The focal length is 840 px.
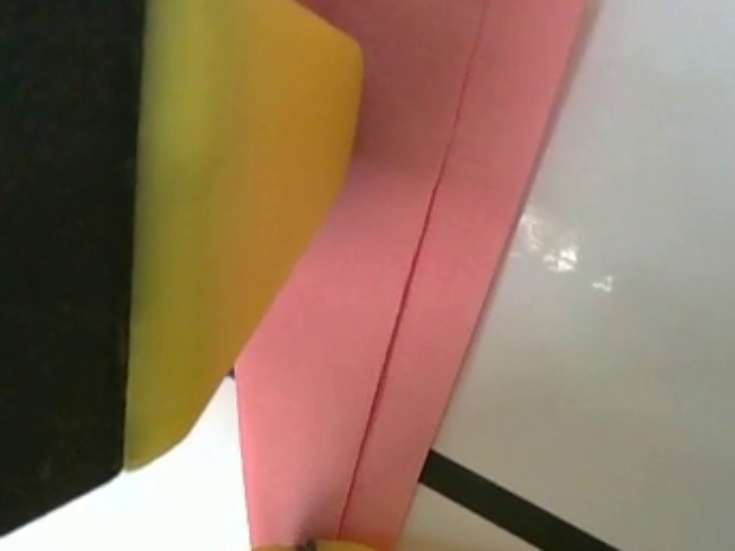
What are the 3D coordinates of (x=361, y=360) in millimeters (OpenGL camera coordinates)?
(-1, -9, -89)

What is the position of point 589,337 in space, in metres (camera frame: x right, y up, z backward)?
(0.021, -0.006, -0.083)

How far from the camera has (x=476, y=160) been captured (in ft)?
0.278

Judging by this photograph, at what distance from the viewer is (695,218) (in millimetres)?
80

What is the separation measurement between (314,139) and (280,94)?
1.1 cm

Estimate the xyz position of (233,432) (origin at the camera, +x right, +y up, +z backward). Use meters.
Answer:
(-0.016, -0.018, -0.097)

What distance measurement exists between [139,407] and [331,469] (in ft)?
0.132

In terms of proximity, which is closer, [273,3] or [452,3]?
[273,3]

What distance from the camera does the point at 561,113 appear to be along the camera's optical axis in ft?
0.273

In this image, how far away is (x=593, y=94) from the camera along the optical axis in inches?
3.23

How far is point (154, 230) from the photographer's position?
0.050 metres

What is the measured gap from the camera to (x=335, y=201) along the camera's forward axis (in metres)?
0.088

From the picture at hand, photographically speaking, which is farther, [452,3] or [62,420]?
[452,3]

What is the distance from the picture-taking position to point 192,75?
47mm

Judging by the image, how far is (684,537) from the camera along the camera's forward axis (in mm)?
81

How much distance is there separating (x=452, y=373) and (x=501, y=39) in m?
0.034

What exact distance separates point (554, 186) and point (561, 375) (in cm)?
1.9

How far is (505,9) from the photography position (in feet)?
0.271

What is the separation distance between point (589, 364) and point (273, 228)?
0.119 feet

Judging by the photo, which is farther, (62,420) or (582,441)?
(582,441)
